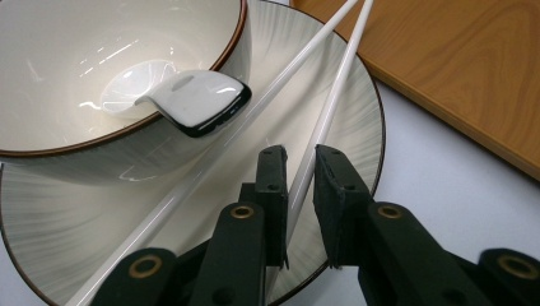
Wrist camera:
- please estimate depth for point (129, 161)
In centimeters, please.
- Somewhere near 8.8 cm.
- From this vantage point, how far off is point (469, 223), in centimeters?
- That's 12.7 cm.
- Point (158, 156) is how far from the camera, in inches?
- Estimated at 3.7 in.
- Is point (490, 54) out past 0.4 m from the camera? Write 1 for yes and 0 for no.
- 0
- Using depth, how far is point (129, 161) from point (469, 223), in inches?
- ~5.8 in
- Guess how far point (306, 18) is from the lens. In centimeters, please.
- Somewhere near 15.8 cm.
